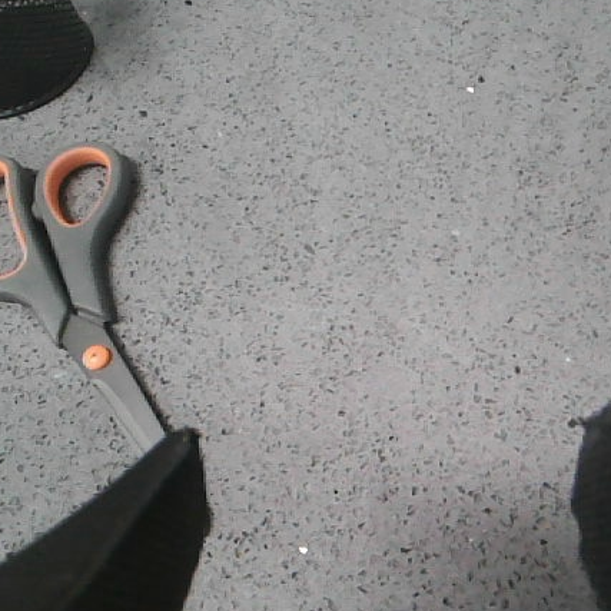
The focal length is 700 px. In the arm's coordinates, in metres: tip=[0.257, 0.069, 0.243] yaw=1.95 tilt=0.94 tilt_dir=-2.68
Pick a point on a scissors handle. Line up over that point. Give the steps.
Scissors handle: pixel (32, 284)
Going straight down, the gripper lands at: (444, 602)
Offset right in the picture ≈ -0.159 m
Offset up in the picture ≈ 0.123 m
Picture right, in the arm's axes = (cos(yaw), sin(yaw)) = (cos(1.95), sin(1.95)) = (-0.370, 0.929)
Picture up, in the arm's axes = (-sin(yaw), cos(yaw)) = (-0.929, -0.370)
Move = offset right × picture right + offset up × picture up = -0.159 × (-0.370, 0.929) + 0.123 × (-0.929, -0.370) = (-0.055, -0.193) m
New position = tip + move = (0.257, 0.069) + (-0.055, -0.193) = (0.202, -0.124) m
Distance to move = √((-0.055)² + (-0.193)²) = 0.201 m
Already lined up (within 0.02 m)? 0.201 ≥ 0.02, so no
